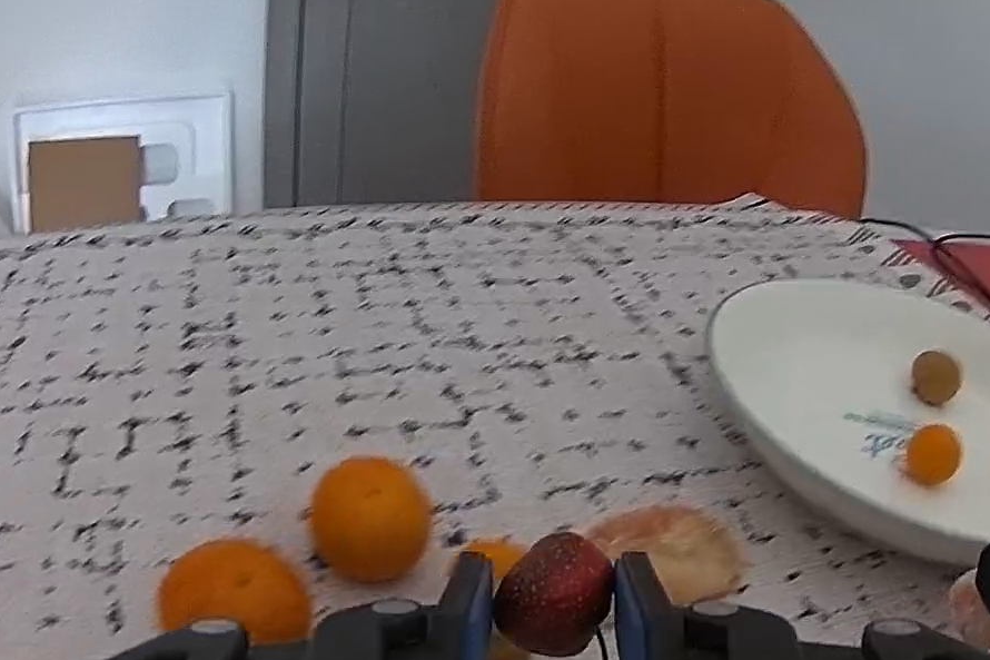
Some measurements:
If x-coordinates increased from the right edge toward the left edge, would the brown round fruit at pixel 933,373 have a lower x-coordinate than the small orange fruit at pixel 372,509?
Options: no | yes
yes
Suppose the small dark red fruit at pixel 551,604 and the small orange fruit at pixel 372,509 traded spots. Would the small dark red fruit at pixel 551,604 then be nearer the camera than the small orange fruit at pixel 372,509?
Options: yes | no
no
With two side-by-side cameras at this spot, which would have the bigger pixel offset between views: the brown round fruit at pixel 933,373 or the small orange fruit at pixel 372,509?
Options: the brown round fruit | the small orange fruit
the small orange fruit
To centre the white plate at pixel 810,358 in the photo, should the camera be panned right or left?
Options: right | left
right
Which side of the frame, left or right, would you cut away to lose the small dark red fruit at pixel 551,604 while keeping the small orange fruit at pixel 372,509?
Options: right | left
right
